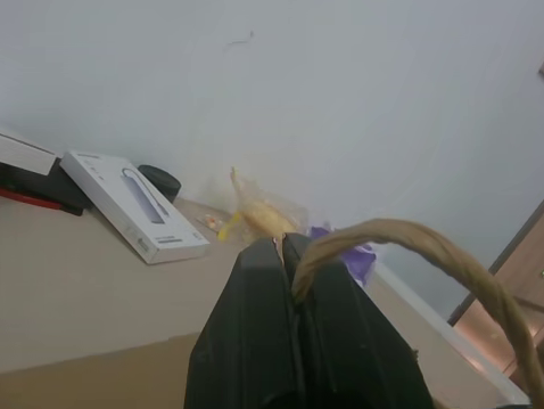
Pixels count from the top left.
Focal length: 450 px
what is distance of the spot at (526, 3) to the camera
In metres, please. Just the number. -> 0.865
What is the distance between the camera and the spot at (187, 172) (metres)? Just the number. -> 0.668
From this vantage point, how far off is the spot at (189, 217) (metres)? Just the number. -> 0.630
